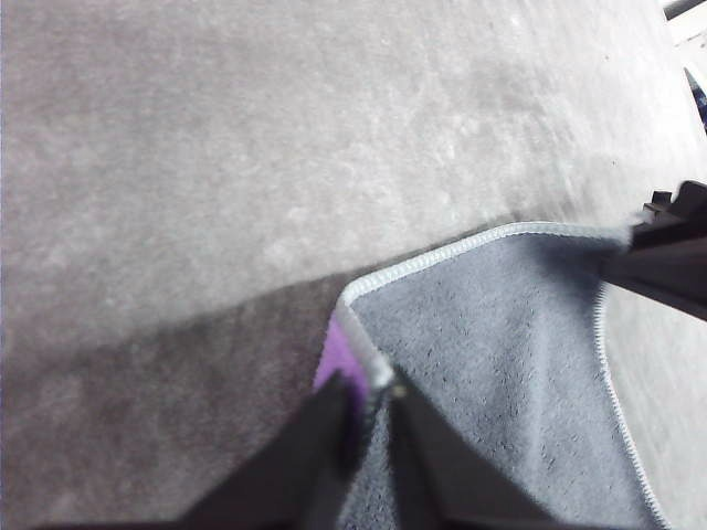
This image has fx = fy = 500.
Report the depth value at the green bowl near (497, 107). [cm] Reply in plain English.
I can't find the green bowl in this picture.

Camera-wise, the spot at pixel (341, 434) or the spot at pixel (172, 166), which is closer? Reply in plain English.
In this photo, of the spot at pixel (341, 434) and the spot at pixel (172, 166), the one closer to the camera is the spot at pixel (341, 434).

From the camera's point of view, is the spot at pixel (190, 447) or the cloth near (498, 363) farther away? Reply in plain English.
Comparing how far the cloth near (498, 363) and the spot at pixel (190, 447) are from the camera, the farther is the cloth near (498, 363).

